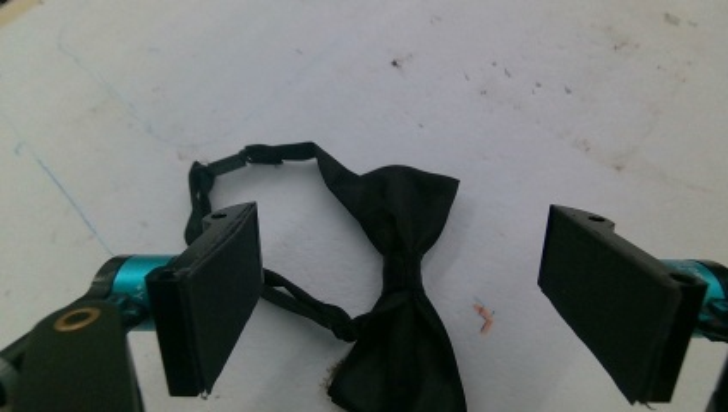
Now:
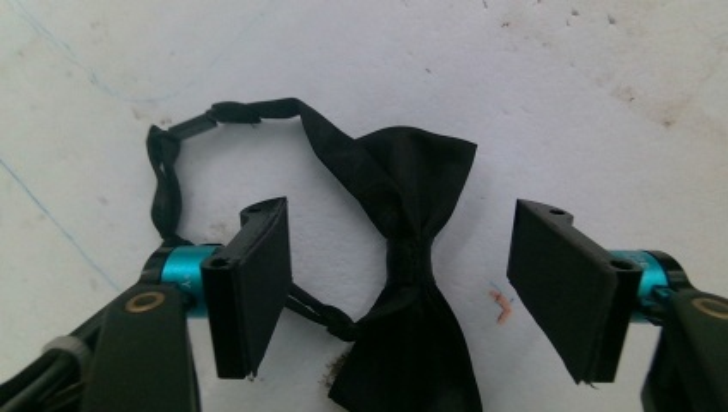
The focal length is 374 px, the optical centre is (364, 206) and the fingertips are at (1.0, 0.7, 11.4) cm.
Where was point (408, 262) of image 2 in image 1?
[400, 270]
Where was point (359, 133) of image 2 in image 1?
[363, 171]
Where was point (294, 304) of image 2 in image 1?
[302, 309]
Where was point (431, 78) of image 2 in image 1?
[424, 131]
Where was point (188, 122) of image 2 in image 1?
[223, 160]
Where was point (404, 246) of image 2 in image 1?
[397, 257]
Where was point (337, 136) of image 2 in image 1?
[345, 173]
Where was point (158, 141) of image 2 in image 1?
[198, 174]
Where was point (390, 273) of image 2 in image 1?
[385, 283]
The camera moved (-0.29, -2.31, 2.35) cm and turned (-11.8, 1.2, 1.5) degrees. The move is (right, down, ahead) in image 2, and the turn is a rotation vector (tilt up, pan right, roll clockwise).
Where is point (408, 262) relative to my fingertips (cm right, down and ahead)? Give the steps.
Same point in image 1: (400, 270)
Lens distortion: small
Without the rotation = (400, 270) rotated by (11.8, -1.2, -1.5) degrees = (392, 191)
Disparity in y = 191 - 262 = -71 px
Pixels from centre = 191 - 206 = -15 px
Depth = (focal length * move down - pixels from centre * move ahead) / disparity = (374 * (-2.31) - (-15) * 2.35) / (-71) = (-863.94 - (-35.25)) / (-71) = -828.69 / (-71) = 11.7 cm
Right of the camera = (x - centre x) * depth / focal length = (408 - 364) * 11.7 / 374 = 1.4 cm
Down from the camera = (y - centre y) * depth / focal length = (262 - 206) * 11.7 / 374 = 1.8 cm
From the fingertips = (right, down, depth) - fingertips = (1.4, 1.8, 11.7) - (1.0, 0.7, 11.4) = (0.4, 1.1, 0.3) cm
Between the fingers? maybe
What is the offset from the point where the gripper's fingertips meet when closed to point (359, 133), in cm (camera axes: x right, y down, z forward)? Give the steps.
Same point in image 1: (363, 171)
Lens distortion: small
Without the rotation = (363, 171) rotated by (11.8, -1.2, -1.5) degrees = (353, 91)
Disparity in y = 91 - 133 = -42 px
Pixels from centre = 91 - 206 = -115 px
Depth = (focal length * move down - pixels from centre * move ahead) / disparity = (374 * (-2.31) - (-115) * 2.35) / (-42) = (-863.94 - (-270.25)) / (-42) = -593.69 / (-42) = 14.1 cm
Right of the camera = (x - centre x) * depth / focal length = (359 - 364) * 14.1 / 374 = -0.2 cm
Down from the camera = (y - centre y) * depth / focal length = (133 - 206) * 14.1 / 374 = -2.8 cm
From the fingertips = (right, down, depth) - fingertips = (-0.2, -2.8, 14.1) - (1.0, 0.7, 11.4) = (-1.2, -3.5, 2.7) cm
Between the fingers? no
